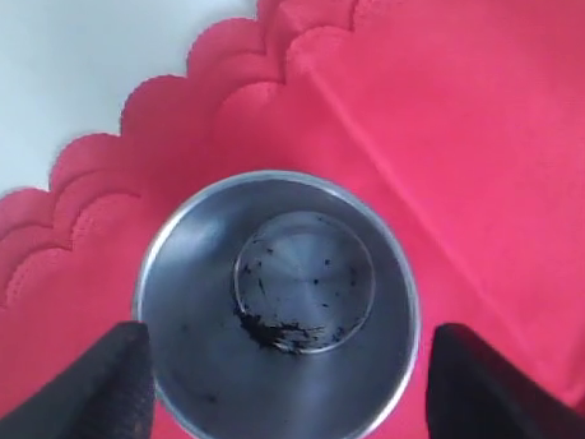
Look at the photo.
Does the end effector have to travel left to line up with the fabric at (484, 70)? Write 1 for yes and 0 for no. 0
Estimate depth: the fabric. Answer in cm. Depth: 23.5 centimetres.
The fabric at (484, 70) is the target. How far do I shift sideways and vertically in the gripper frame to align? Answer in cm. You'd move 7.4 centimetres to the right and 3.4 centimetres up.
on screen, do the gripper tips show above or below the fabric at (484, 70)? In the shot, the gripper tips are below the fabric at (484, 70).
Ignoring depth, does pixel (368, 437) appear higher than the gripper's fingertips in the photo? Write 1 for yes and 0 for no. 0.
